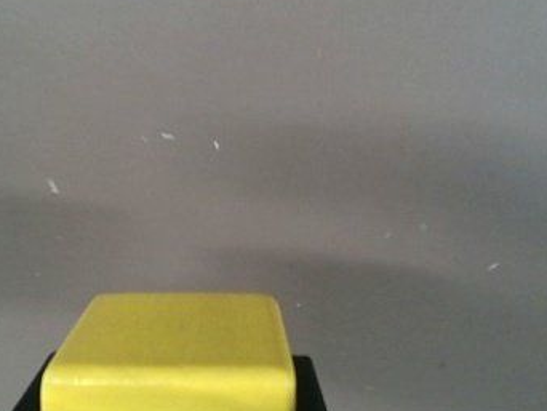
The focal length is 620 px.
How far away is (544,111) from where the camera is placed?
0.262m

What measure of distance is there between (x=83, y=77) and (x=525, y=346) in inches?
9.12

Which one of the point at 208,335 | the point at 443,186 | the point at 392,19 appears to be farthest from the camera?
the point at 443,186

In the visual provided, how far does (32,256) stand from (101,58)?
0.095 meters

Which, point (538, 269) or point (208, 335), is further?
point (538, 269)

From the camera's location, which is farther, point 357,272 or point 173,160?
point 357,272

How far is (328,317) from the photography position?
0.289 metres

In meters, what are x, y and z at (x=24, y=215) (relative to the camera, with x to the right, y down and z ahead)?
(-0.109, 0.004, 0.265)

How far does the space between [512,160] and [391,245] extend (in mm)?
62

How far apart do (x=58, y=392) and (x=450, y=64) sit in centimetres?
19.8

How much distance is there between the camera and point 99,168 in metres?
0.260

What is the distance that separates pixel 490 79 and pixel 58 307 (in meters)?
0.213

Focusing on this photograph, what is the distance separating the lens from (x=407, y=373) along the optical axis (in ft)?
0.985

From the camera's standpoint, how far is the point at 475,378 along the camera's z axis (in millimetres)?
303

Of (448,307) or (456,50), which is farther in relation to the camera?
(448,307)

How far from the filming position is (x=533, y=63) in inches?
10.05

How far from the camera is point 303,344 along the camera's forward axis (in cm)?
29.3

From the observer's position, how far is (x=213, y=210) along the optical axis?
269mm

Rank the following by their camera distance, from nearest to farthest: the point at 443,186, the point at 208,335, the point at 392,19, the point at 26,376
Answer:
1. the point at 208,335
2. the point at 392,19
3. the point at 443,186
4. the point at 26,376

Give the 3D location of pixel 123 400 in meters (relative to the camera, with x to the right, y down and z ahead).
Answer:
(-0.030, 0.039, 0.125)

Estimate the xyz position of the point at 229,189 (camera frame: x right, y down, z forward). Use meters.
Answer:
(-0.019, -0.007, 0.266)

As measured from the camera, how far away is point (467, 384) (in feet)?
0.996
